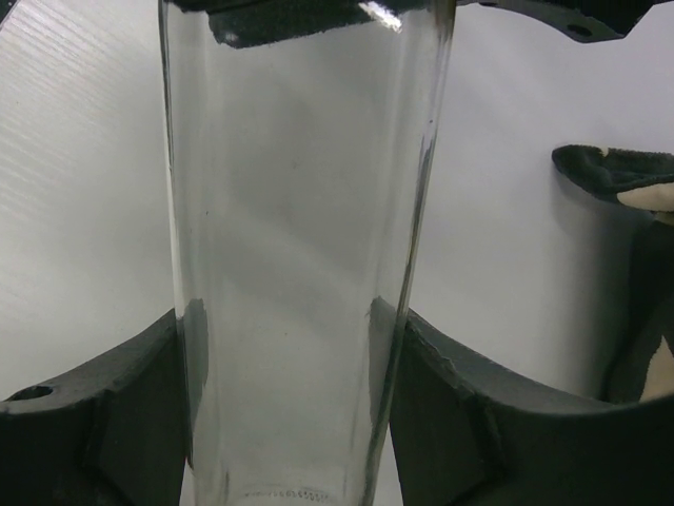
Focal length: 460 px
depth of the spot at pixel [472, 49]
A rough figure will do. 32 cm.
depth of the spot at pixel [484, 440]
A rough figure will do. 6 cm.
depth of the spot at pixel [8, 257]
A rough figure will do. 19 cm.
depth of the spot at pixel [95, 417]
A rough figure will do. 6 cm.
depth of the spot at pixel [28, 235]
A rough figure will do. 19 cm.
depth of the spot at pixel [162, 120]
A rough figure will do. 22 cm.
